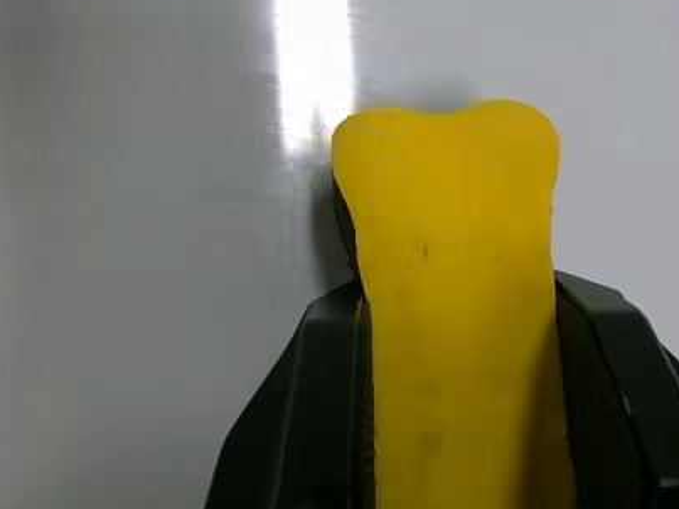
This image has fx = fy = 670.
Compared with the surface at x=669, y=425, is the eraser at x=452, y=327 closer to the camera? True or false?
false
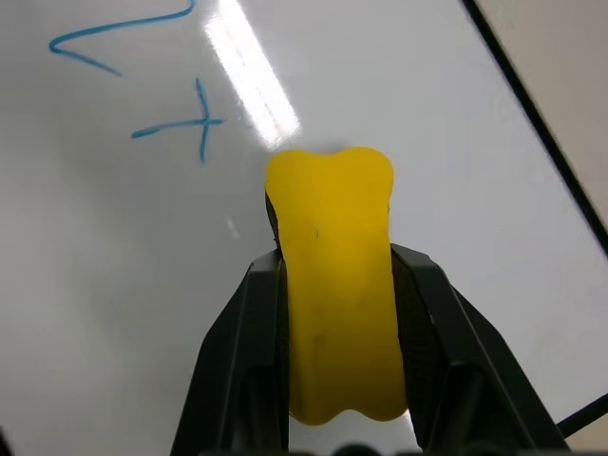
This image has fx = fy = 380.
Compared with the surface at x=55, y=313, is the yellow eraser at x=332, y=275 closer to the camera? True or false?
true
